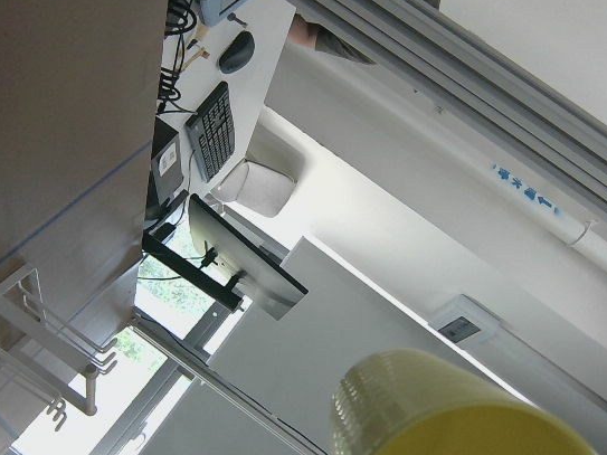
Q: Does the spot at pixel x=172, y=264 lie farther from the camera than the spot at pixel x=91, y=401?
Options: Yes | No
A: Yes
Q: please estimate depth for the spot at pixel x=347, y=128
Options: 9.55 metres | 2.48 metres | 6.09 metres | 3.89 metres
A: 2.48 metres
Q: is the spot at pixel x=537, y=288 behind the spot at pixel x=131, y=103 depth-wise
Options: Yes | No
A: Yes
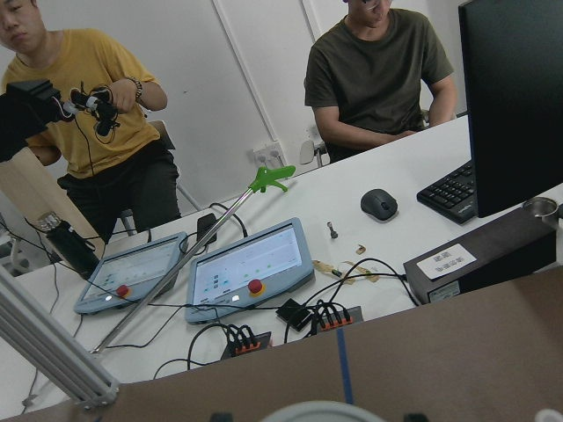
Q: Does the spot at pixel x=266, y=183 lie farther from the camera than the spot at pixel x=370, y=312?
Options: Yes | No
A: Yes
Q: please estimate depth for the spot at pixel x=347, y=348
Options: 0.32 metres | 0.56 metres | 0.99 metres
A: 0.56 metres
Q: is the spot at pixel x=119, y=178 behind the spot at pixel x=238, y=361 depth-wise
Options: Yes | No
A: Yes
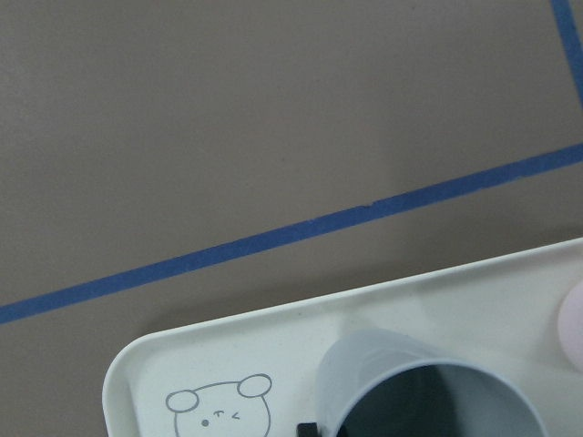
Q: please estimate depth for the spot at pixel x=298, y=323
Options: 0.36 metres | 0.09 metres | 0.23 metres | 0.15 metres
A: 0.23 metres
